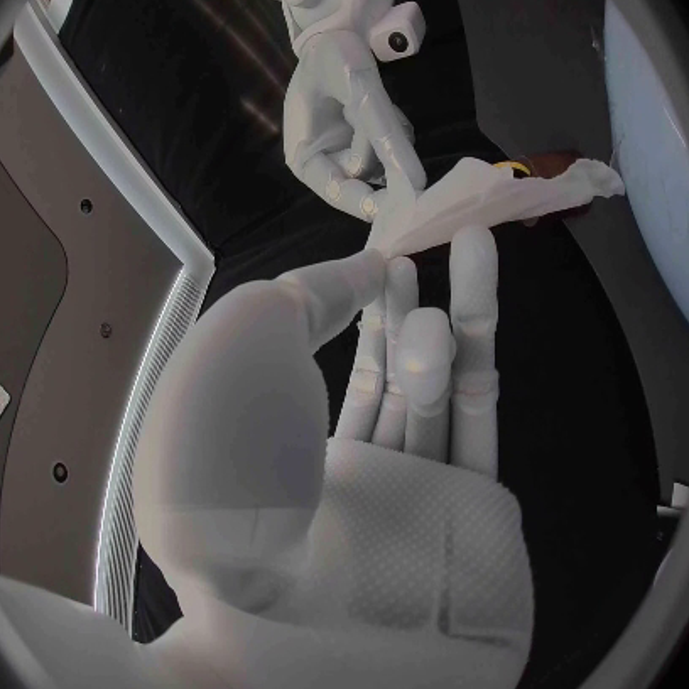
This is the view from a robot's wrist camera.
[request] Less than 200 cm between the lens and pixel [132, 338]? Write 1 for yes and 0 for no.
[reply] 1
[request] What is the direct line distance between pixel [162, 186] and pixel [450, 142]?
[reply] That's roughly 164.2 cm.
[request] How far back is pixel [162, 186] relative to pixel [438, 157], as seen by the camera?
[reply] 24.3 cm.
[request] What's the camera's distance to pixel [223, 120]?
[reply] The camera is 80.3 cm from pixel [223, 120].
[request] Straight-line distance, pixel [124, 213] to pixel [223, 120]?
[reply] I get 73.1 cm.
[request] Do you think pixel [500, 130] or pixel [124, 213] is closer to the camera?
[reply] Should be pixel [500, 130].
